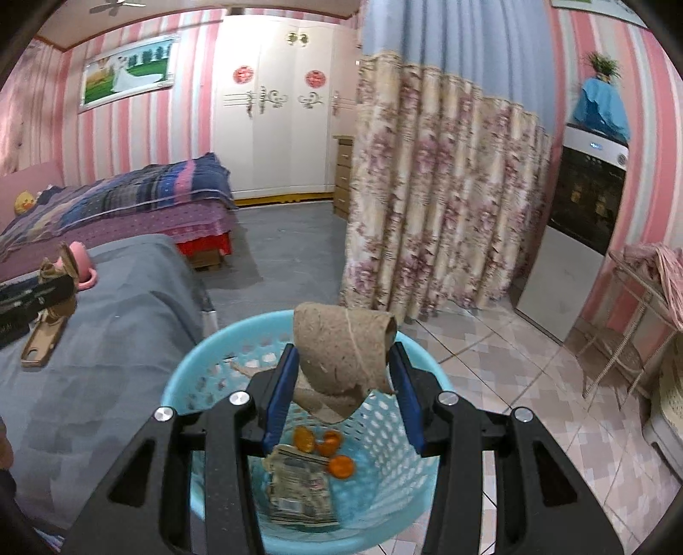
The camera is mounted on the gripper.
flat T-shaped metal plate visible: 0
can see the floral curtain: 1
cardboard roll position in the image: (342, 354)
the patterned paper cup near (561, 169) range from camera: patterned paper cup not visible
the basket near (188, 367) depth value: 0.208 metres
